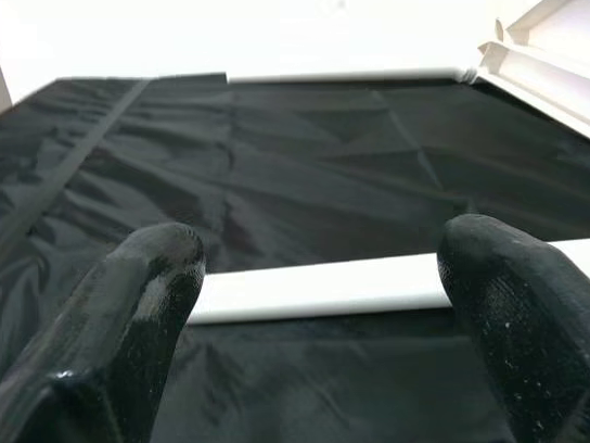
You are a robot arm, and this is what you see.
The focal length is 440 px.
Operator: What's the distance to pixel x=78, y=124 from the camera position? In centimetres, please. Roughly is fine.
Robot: 46 cm, roughly.
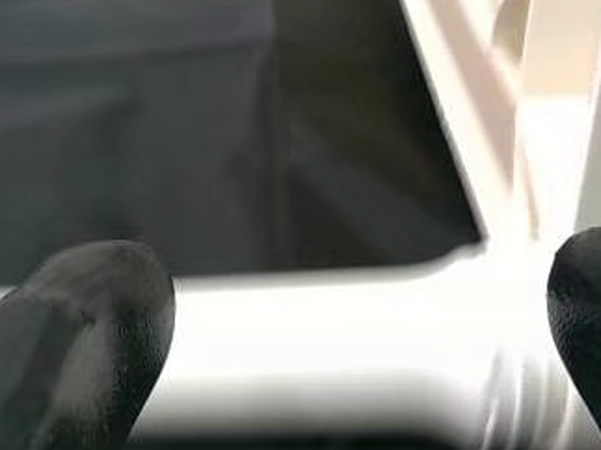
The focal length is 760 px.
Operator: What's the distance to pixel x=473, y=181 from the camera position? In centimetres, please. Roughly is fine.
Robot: 25 cm, roughly.
